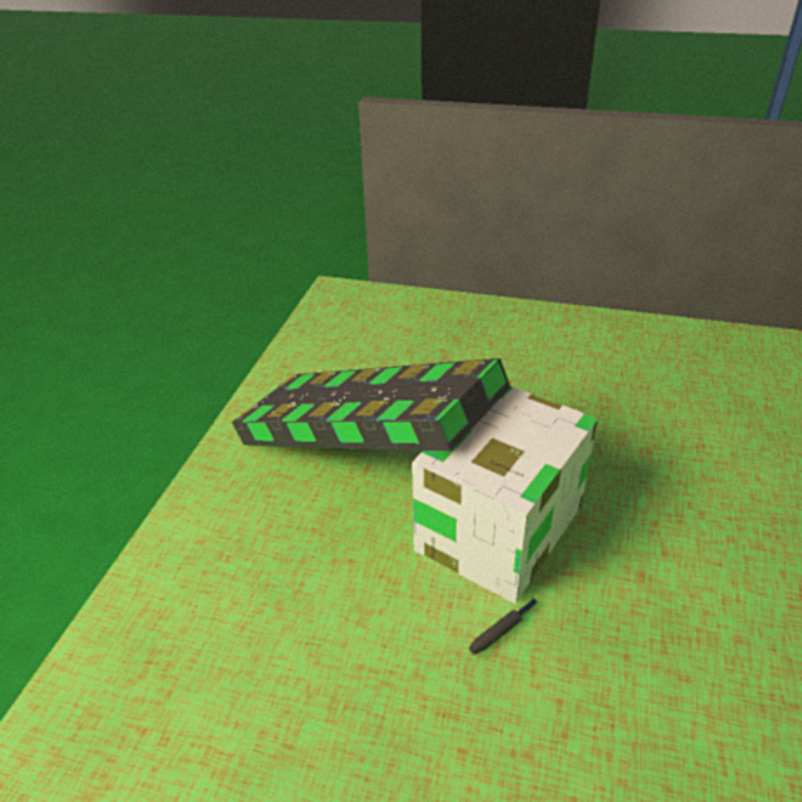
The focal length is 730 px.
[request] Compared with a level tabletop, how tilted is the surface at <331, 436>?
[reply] 90°.
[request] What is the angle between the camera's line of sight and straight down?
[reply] 51°.
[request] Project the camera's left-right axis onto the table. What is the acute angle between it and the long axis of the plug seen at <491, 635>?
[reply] 39°.
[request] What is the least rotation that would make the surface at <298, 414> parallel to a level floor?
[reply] 26°.
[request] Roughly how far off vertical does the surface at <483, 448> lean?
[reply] 90°.
